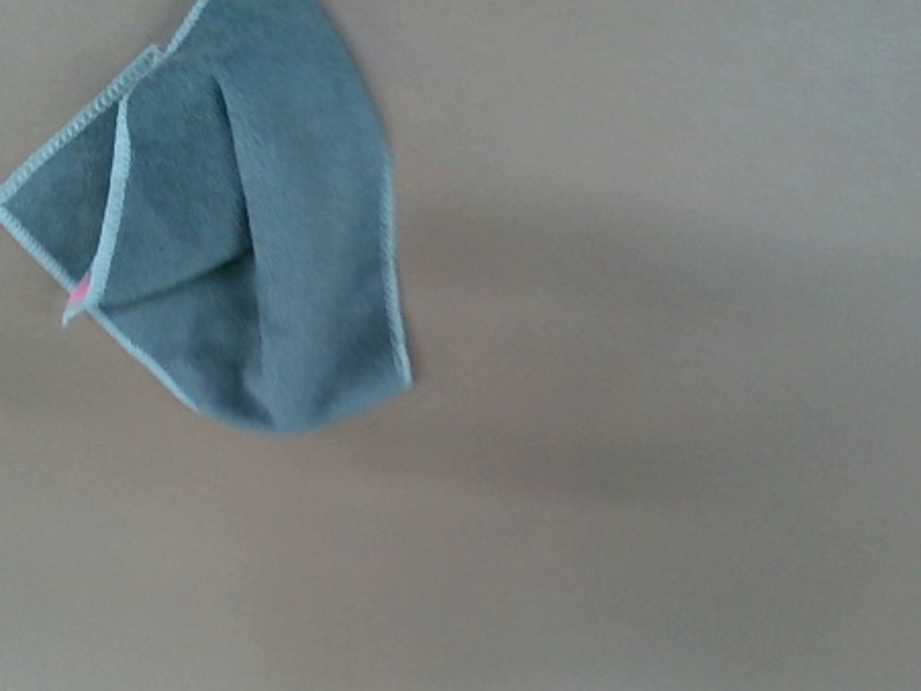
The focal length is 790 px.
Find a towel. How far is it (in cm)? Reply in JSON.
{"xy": [211, 209], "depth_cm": 32.9}
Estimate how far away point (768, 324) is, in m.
0.40
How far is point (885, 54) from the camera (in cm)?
34.1
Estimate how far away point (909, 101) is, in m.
0.35
